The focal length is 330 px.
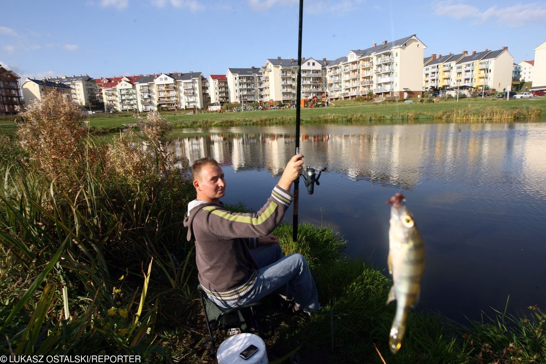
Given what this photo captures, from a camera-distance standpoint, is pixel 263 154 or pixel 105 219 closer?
pixel 105 219

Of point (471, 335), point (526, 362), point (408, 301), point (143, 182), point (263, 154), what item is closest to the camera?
point (408, 301)

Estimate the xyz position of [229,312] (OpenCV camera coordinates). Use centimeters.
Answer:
(-36, 107, 271)

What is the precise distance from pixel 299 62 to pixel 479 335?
3448mm

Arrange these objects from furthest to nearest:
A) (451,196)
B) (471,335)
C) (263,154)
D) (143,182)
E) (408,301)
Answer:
(263,154) → (451,196) → (143,182) → (471,335) → (408,301)

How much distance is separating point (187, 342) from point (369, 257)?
118 inches

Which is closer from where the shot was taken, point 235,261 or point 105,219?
point 235,261

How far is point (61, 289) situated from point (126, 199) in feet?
4.60

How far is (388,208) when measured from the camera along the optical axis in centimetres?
718

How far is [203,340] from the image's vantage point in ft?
9.08

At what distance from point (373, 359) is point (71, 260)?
107 inches

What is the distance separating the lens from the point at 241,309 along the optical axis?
2.78m

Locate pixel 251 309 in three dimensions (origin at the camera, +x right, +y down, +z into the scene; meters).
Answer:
(-0.19, 1.11, 2.86)

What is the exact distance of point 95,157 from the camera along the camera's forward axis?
4.47 metres

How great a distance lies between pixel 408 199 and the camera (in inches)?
294

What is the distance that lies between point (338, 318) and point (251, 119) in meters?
37.5

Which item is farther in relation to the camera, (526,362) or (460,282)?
(460,282)

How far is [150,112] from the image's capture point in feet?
17.4

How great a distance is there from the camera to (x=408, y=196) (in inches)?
304

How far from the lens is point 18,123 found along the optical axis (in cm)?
440

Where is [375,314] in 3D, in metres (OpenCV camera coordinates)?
(1.04, 1.35, 3.35)

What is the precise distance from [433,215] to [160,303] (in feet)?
17.7

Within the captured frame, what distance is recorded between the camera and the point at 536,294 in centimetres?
402
